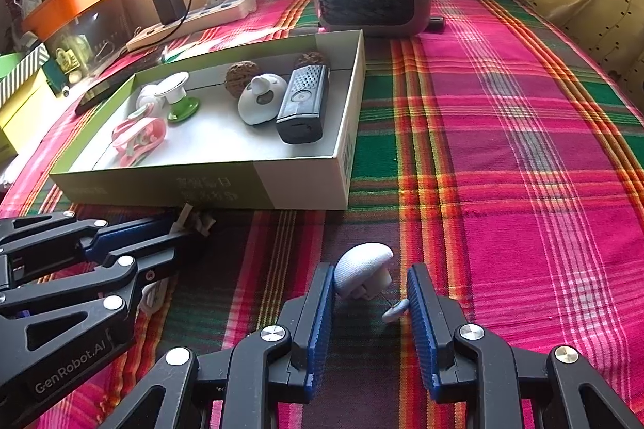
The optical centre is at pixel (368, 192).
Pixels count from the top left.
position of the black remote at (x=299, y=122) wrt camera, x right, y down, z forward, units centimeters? (-3.9, -4.0, 17.5)
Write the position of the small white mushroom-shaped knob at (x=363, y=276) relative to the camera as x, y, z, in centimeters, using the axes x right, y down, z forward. (-0.2, 2.9, 10.8)
